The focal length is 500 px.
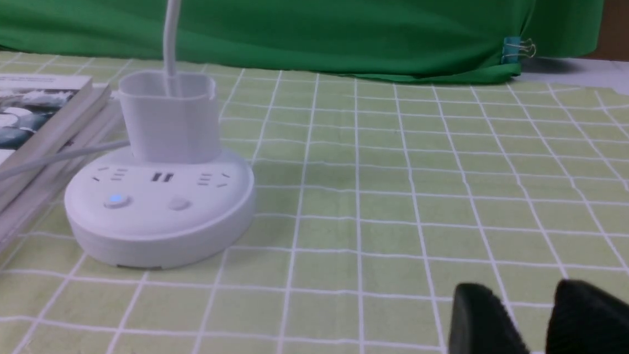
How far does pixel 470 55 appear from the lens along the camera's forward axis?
0.620m

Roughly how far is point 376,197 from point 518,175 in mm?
141

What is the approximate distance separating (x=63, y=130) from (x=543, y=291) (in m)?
0.409

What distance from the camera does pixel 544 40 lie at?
636 millimetres

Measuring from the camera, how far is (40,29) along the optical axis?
64.6 cm

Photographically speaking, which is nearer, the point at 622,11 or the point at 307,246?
the point at 307,246

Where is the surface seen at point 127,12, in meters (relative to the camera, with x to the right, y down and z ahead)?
(-0.229, -0.202, 0.638)

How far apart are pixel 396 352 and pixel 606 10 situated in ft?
2.068

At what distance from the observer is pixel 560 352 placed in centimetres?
10.0

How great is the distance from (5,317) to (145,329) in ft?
0.273

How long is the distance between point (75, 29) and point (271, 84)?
253mm

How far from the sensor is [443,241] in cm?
37.2

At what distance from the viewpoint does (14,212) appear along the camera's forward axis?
380 mm

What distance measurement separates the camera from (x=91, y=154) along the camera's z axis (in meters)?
0.461

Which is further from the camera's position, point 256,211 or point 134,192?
point 256,211

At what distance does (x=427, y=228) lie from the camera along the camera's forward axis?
38.6cm

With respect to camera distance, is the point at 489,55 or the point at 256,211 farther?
the point at 489,55

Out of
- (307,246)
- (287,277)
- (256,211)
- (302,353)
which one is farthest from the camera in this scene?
(256,211)

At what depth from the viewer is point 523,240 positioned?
376mm

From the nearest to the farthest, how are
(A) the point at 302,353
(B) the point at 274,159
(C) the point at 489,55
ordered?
(A) the point at 302,353
(B) the point at 274,159
(C) the point at 489,55

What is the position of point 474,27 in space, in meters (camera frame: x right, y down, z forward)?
(0.194, -0.182, 0.608)

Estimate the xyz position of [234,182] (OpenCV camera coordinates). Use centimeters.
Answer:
(-6.0, 0.4, 37.7)

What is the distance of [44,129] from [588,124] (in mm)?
537
